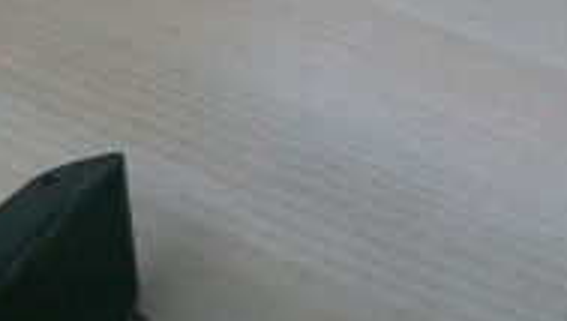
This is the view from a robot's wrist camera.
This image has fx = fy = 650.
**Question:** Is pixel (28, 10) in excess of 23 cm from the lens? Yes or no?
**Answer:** No

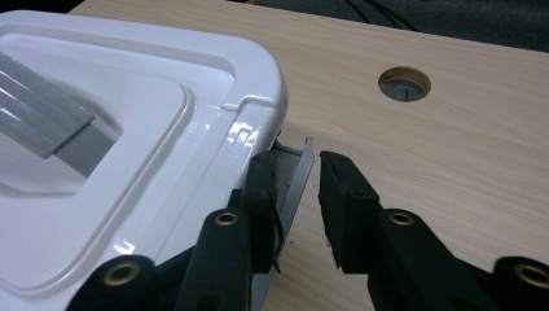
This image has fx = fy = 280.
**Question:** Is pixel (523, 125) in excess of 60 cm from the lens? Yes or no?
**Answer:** No

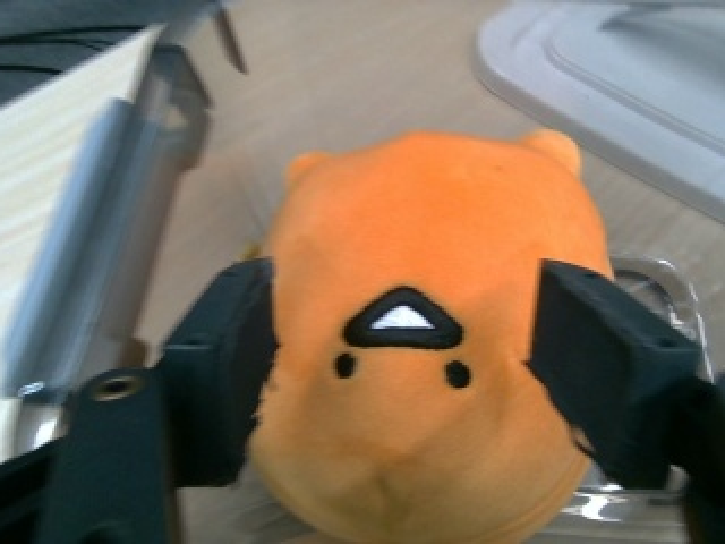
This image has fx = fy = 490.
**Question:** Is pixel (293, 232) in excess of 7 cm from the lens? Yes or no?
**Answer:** Yes

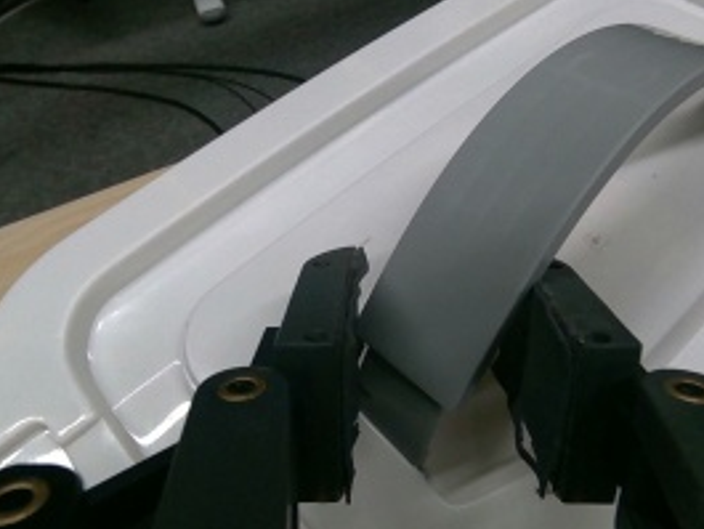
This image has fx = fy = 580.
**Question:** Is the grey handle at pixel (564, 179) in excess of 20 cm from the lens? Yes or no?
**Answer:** No

